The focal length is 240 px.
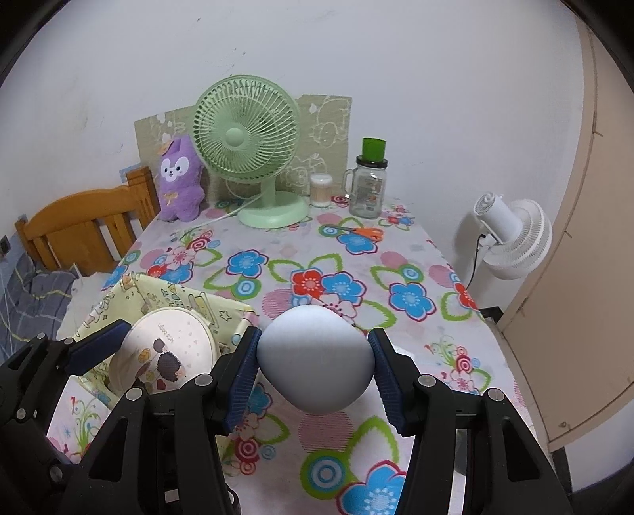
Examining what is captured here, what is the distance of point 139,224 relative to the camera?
2.105ft

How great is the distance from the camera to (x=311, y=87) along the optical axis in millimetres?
471

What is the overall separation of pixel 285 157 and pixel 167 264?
1.007 feet

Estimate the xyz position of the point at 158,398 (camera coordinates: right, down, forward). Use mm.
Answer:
(-56, 46, 66)

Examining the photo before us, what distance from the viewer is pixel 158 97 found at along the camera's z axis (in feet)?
1.373

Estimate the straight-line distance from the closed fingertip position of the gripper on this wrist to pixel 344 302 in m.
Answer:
0.236

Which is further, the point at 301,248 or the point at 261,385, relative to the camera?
the point at 301,248

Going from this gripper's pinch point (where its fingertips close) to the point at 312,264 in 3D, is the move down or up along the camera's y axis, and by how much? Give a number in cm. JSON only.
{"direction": "up", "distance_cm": 4.8}

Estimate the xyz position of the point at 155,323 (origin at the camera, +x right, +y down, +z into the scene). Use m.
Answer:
(-0.100, 0.032, 0.127)

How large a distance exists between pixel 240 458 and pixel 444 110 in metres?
0.839

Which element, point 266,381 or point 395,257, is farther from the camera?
point 395,257

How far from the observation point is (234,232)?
0.510m

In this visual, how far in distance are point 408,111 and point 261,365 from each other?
0.679 metres

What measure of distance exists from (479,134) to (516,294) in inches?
37.27

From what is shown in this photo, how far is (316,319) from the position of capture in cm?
11.1

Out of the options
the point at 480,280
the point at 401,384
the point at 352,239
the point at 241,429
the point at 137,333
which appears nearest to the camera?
the point at 401,384

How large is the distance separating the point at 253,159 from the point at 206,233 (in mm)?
211

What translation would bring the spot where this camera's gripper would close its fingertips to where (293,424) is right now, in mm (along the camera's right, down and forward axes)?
(-23, 127, 93)

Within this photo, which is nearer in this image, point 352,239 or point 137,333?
point 137,333

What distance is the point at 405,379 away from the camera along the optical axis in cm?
7.8

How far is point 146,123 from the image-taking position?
0.456 metres

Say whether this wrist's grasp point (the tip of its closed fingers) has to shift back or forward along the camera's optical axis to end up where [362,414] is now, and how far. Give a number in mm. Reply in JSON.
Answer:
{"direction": "forward", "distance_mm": 102}

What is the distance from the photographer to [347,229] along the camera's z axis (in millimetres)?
519

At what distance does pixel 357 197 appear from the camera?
53.5cm

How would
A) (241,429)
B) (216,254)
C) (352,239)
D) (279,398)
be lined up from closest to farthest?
1. (241,429)
2. (279,398)
3. (216,254)
4. (352,239)

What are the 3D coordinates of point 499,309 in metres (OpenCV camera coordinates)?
(1.110, 0.230, 1.148)

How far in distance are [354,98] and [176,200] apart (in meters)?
0.509
